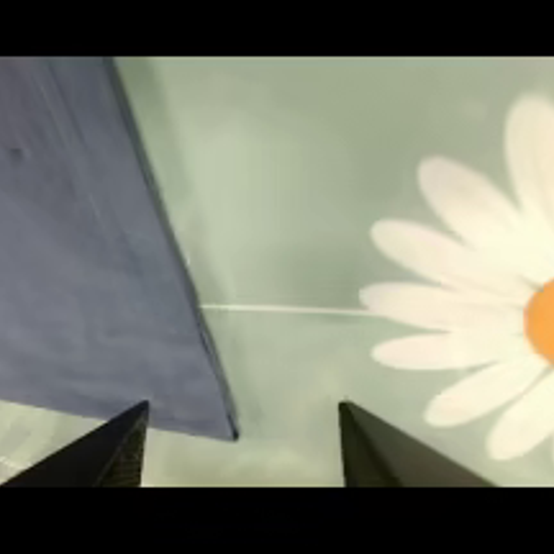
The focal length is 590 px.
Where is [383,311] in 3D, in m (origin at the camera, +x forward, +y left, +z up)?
(0.176, -0.031, -0.010)

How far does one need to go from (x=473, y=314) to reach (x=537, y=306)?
1.6cm

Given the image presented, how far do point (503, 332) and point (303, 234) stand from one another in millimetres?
62

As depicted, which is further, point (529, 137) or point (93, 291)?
point (93, 291)

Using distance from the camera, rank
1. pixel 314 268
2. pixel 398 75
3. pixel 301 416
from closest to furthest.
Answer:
1. pixel 398 75
2. pixel 314 268
3. pixel 301 416

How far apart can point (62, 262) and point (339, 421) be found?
4.32 inches

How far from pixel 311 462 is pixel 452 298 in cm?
10.5

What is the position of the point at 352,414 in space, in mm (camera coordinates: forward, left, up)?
(181, -23, -42)

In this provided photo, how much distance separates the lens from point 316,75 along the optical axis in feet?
0.454

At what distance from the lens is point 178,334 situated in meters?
0.209

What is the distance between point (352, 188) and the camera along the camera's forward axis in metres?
0.154

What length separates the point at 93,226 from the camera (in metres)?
0.187

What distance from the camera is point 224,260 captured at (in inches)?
7.11

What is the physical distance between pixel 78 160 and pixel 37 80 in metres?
0.024

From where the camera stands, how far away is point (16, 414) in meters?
0.284

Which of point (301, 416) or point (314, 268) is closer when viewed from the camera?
point (314, 268)

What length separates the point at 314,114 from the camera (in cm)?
14.4

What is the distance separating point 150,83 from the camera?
15.0cm

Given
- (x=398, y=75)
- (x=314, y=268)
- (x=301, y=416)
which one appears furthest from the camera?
(x=301, y=416)

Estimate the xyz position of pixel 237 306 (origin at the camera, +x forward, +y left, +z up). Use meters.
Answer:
(0.192, 0.013, -0.010)

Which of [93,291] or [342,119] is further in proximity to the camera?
[93,291]

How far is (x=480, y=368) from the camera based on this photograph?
0.179 meters

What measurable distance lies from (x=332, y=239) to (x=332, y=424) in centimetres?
8.3
